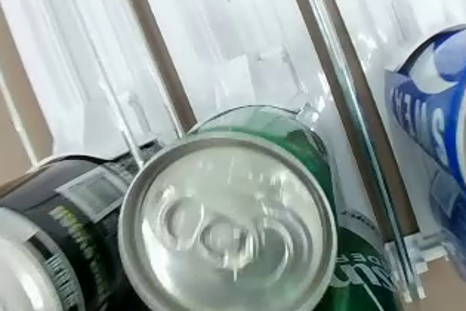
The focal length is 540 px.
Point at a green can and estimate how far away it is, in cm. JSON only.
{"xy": [227, 239], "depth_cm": 12.1}
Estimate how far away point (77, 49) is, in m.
0.25
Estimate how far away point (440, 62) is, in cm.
13.8
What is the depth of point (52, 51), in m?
0.25
